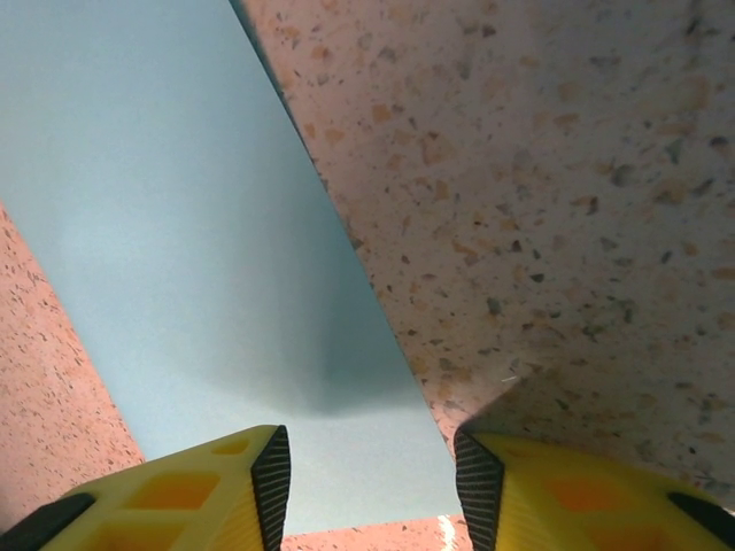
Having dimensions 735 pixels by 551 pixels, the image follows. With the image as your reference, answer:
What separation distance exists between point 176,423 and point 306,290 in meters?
0.082

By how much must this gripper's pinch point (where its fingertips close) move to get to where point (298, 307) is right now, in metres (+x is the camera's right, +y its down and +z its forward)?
(-0.016, -0.029, 0.001)

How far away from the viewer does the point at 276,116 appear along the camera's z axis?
3.03 inches

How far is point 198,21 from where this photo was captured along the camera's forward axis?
7.6cm

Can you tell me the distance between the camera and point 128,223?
0.355 ft

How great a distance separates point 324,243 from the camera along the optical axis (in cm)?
8.4

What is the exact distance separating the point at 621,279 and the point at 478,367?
29 mm

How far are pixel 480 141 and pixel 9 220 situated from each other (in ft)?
0.468

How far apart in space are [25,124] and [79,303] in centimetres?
5.3

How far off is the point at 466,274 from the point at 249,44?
0.052 meters

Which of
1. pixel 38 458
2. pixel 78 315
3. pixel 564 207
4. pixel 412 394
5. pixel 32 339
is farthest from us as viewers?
pixel 38 458

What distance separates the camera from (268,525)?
0.078 m

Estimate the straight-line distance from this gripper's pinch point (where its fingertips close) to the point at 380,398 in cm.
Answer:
1.0

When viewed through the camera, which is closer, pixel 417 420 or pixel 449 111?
pixel 449 111

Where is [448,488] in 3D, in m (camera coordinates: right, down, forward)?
(0.017, 0.046, 0.098)

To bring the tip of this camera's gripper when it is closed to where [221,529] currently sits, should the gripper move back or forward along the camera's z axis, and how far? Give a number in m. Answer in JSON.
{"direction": "back", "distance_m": 0.037}

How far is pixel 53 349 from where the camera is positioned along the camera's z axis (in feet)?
0.522

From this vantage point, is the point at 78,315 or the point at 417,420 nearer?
the point at 417,420

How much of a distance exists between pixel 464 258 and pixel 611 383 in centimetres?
3.0

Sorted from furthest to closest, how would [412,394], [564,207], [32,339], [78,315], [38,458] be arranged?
[38,458], [32,339], [78,315], [412,394], [564,207]

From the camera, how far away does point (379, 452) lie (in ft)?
0.338

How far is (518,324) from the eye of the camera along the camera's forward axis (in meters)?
0.073

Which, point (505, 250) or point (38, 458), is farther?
point (38, 458)

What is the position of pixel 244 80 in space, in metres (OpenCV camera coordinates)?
(-0.021, -0.034, 0.077)

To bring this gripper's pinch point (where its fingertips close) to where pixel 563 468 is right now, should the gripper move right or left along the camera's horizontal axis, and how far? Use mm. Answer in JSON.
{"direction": "right", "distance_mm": 29}

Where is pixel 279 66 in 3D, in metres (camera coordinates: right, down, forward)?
(-0.015, -0.035, 0.073)

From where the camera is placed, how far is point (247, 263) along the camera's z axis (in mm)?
96
